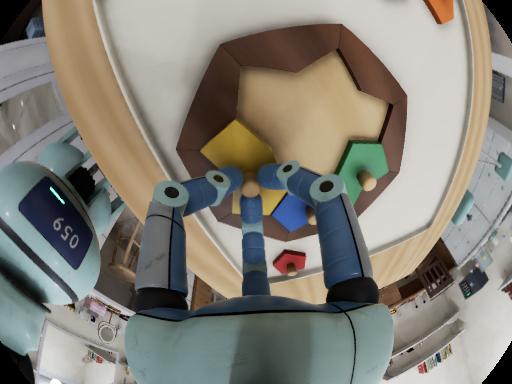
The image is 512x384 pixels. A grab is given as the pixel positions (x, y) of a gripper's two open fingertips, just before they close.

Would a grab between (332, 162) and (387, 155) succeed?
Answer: No

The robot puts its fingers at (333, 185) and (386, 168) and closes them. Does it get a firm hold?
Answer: Yes

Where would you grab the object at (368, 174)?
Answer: [[348, 189], [376, 161]]

